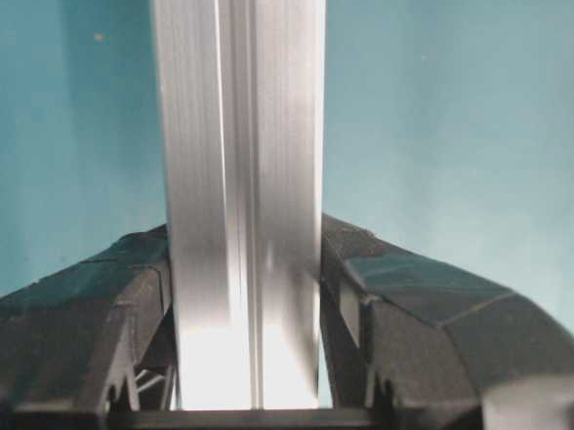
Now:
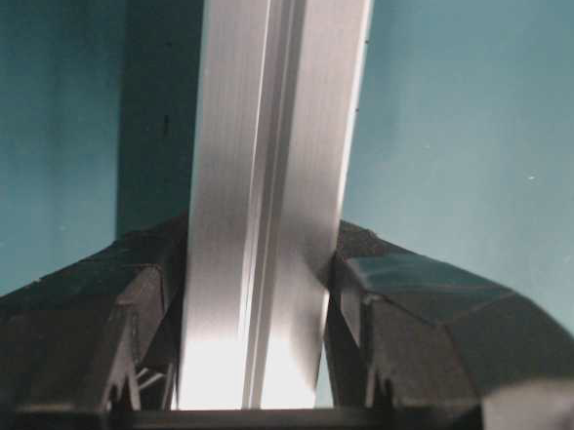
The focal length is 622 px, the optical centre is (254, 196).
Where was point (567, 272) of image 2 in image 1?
[450, 118]
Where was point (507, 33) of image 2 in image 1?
out of view
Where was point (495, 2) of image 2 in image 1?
out of view
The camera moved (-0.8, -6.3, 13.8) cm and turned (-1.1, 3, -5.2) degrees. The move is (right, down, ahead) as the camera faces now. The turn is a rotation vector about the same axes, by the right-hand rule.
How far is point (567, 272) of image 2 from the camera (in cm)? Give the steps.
Same point in image 1: (450, 118)
Lens distortion: small
Without the rotation = (450, 118) rotated by (1.1, -3, 5.2) degrees = (422, 124)
Parallax in y = 124 - 272 = -148 px
Pixels from centre = 124 - 196 = -72 px
Depth = (focal length · move down - pixels from centre · move ahead) / parallax = (622 · (-6.3) - (-72) · 13.8) / (-148) = (-3918.6 - (-993.6)) / (-148) = -2925 / (-148) = 19.8 cm
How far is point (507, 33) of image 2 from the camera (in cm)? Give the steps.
Same point in image 1: out of view, so can't triangulate
Depth by eye ≈ 17.1 cm
